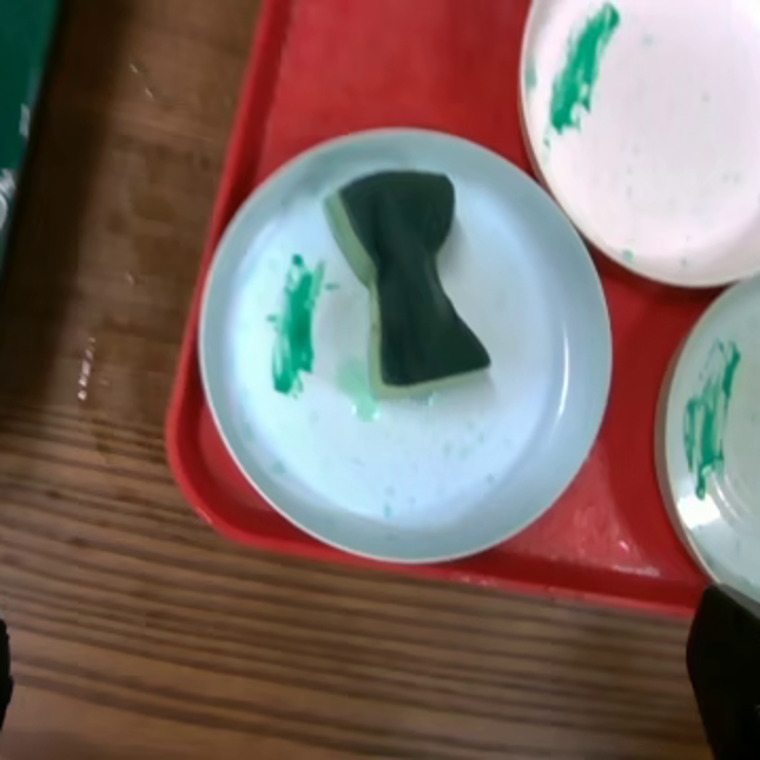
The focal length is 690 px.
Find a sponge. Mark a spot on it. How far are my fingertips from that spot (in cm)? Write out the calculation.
Where the fingertips would meet: at (342, 624), depth ≈ 9.5 cm
Sponge: at (410, 275), depth ≈ 27.8 cm
Ahead = object depth - fingertip depth = 27.8 - 9.5 = 18.3 cm
Right of the fingertips ≈ 2.6 cm
Down from the fingertips ≈ -7.7 cm
Straight-line distance = √(ahead² + right² + down²) = √(18.3² + 2.6² + (-7.7)²) = 20.0 cm
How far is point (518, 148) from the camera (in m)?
0.331
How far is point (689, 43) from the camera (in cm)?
34.7
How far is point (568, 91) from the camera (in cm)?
32.6
